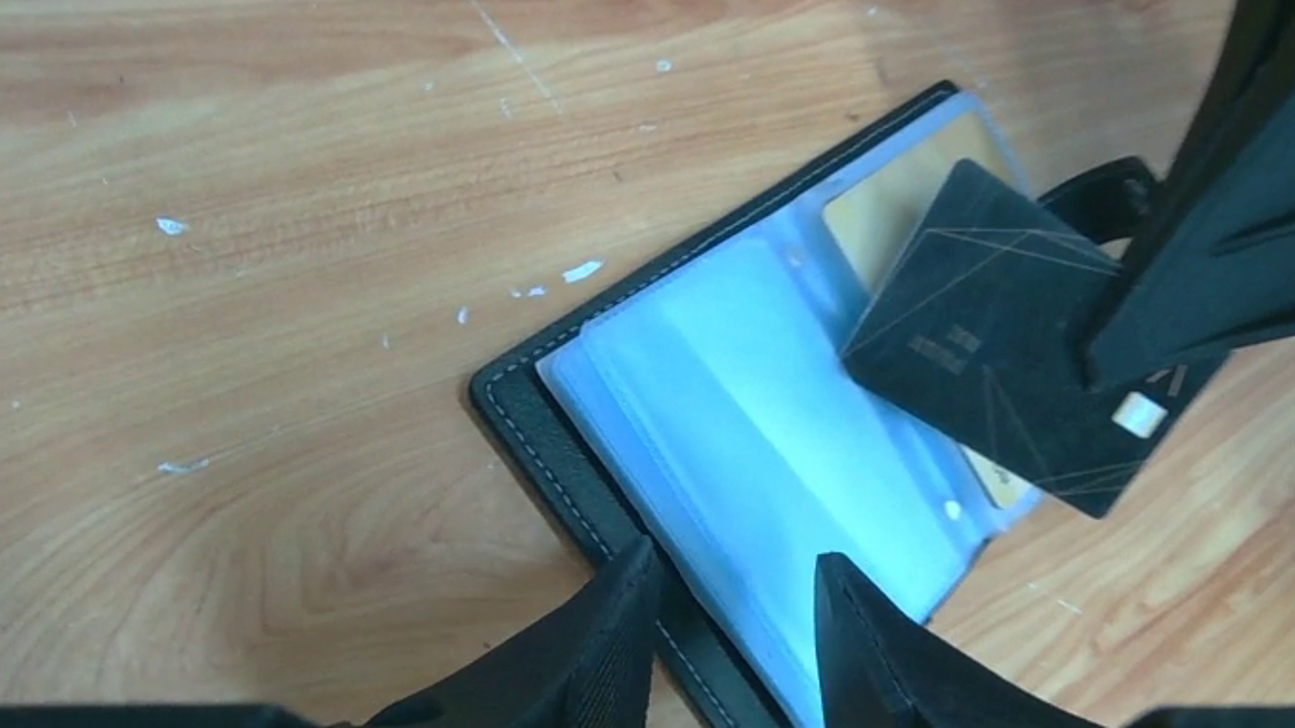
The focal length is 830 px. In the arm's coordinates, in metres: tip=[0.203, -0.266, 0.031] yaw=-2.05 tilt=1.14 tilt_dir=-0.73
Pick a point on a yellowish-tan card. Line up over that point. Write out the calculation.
Yellowish-tan card: pixel (877, 214)
Where the gripper would land: (700, 574)
Offset right in the picture ≈ 0.040 m
Offset up in the picture ≈ 0.086 m
Picture right, in the arm's axes = (cos(yaw), sin(yaw)) = (cos(-2.05), sin(-2.05)) = (-0.461, -0.887)
Picture up, in the arm's axes = (-sin(yaw), cos(yaw)) = (0.887, -0.461)
Move = offset right * picture right + offset up * picture up = 0.040 * (-0.461, -0.887) + 0.086 * (0.887, -0.461) = (0.058, -0.075) m
Target = tip + move = (0.203, -0.266) + (0.058, -0.075) = (0.261, -0.341) m
Length of the move = sqrt(0.058^2 + (-0.075)^2) = 0.095 m
Lined up before moving (within 0.02 m)? 0.095 >= 0.02, so no
